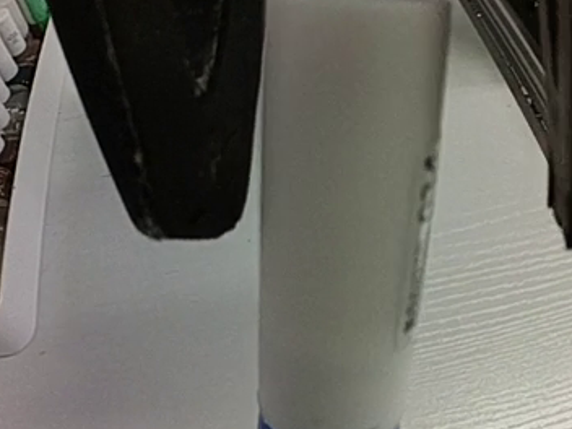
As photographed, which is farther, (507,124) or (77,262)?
(507,124)

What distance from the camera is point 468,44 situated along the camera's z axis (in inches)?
13.86

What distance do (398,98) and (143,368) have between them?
0.24 m

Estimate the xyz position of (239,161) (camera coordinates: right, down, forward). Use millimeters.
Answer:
(-5, -6, 65)

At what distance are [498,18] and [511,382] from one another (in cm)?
25.2

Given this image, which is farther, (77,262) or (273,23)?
(77,262)

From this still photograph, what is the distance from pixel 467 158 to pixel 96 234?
0.21 meters

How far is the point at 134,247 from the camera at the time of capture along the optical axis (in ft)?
0.94

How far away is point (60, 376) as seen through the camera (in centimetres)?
25.3

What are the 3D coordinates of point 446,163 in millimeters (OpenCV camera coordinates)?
(90, -29, 301)

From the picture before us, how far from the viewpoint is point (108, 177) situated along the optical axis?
31.4 centimetres

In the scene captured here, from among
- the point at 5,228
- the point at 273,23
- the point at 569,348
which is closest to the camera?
the point at 273,23

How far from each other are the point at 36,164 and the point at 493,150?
10.41 inches

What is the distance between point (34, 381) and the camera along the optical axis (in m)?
0.25

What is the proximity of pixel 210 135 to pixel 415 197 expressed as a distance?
0.96 inches

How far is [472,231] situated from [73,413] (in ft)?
0.72

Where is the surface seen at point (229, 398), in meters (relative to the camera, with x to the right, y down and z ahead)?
(-0.026, 0.084, 0.242)

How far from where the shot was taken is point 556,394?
0.23 meters

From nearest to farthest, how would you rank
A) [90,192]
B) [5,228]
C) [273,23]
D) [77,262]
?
[273,23], [5,228], [77,262], [90,192]

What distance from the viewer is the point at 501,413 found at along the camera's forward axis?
0.23 meters

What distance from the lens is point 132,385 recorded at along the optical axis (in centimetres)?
24.9

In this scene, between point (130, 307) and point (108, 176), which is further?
point (108, 176)

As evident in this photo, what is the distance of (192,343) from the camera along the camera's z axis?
25.8cm
